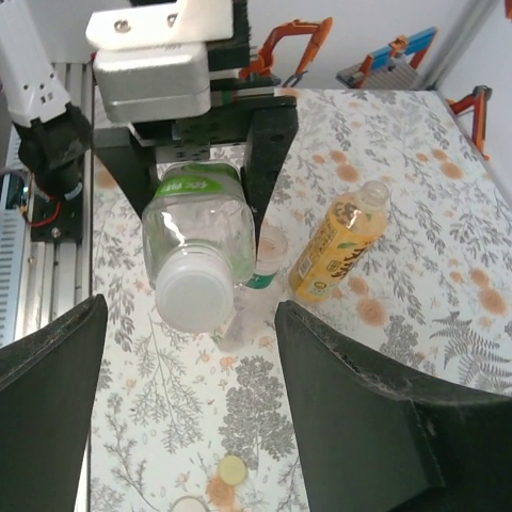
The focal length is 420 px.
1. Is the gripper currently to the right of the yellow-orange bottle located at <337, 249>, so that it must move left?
no
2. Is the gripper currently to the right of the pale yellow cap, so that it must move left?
no
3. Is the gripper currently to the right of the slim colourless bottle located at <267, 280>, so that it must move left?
no
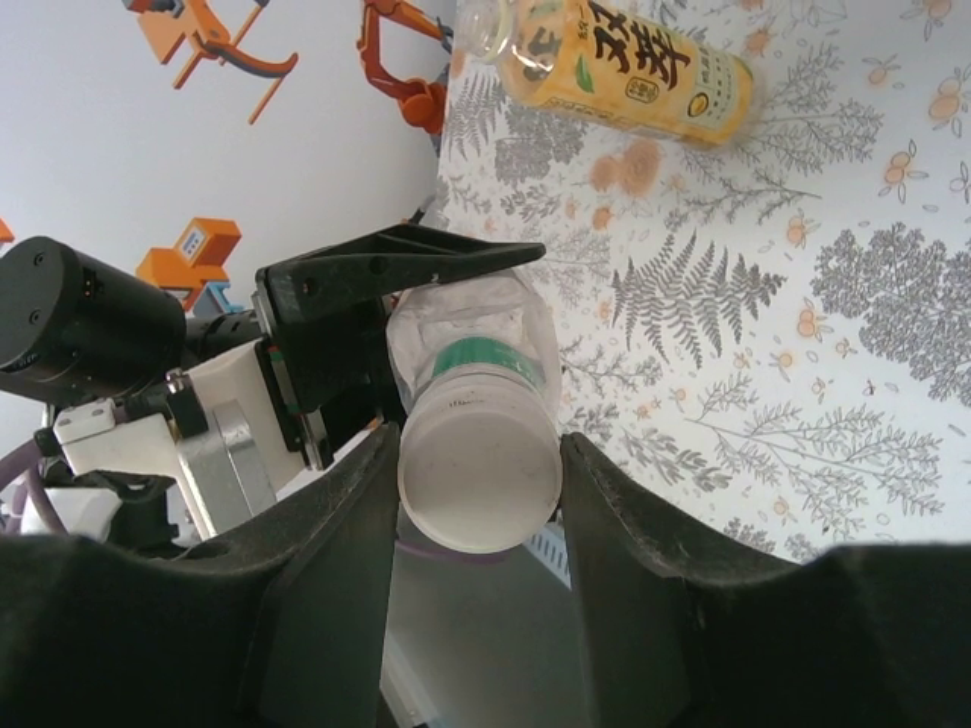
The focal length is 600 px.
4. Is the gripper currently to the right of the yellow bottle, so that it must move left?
no
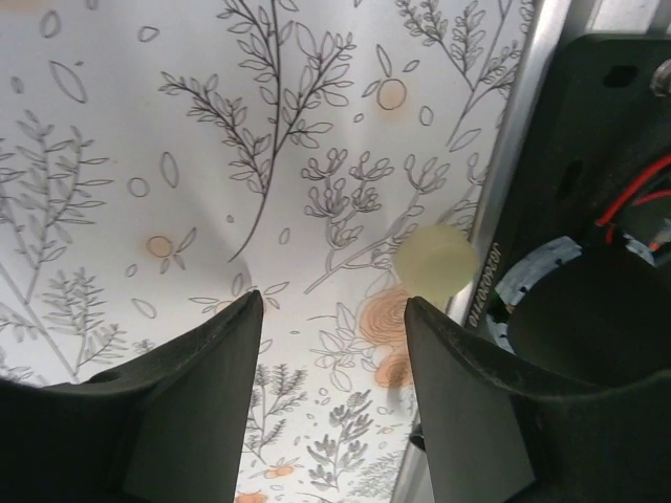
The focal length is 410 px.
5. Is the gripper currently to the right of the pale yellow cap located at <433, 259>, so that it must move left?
no
